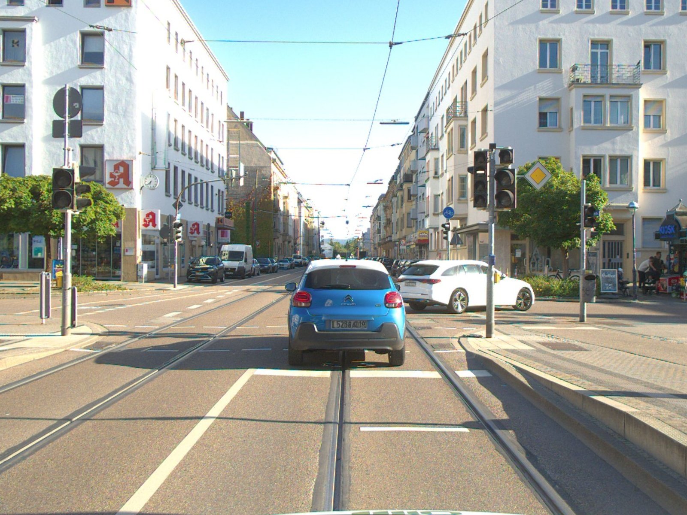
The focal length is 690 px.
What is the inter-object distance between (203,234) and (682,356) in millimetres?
43470

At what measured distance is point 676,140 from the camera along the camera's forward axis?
38.8m

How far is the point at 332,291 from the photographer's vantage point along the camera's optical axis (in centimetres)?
941

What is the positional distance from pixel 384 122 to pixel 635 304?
18.4 m

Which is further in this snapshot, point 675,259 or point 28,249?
point 28,249

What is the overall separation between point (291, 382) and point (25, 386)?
318cm

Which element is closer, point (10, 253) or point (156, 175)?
point (10, 253)

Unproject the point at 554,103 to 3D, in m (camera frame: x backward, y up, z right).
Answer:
(-39.19, 8.39, 12.09)

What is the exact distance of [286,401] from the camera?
24.5 ft

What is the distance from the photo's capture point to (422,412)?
22.9ft

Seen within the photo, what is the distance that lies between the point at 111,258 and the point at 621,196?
108 ft

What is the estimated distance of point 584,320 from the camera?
17.7 metres

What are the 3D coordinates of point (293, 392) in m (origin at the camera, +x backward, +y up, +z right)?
(-7.95, -1.47, -0.57)

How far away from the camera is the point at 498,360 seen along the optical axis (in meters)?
9.52

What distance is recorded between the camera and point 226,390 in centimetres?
796

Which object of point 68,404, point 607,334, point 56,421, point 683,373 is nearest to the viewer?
point 56,421

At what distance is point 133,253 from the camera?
39175 millimetres

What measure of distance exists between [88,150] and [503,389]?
1430 inches

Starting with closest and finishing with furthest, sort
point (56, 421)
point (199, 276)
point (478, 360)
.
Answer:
point (56, 421) < point (478, 360) < point (199, 276)

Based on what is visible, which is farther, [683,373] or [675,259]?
[675,259]

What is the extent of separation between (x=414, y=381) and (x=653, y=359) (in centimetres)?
389

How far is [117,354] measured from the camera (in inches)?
443

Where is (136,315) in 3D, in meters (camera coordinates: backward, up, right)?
(-18.54, -1.46, -5.45)
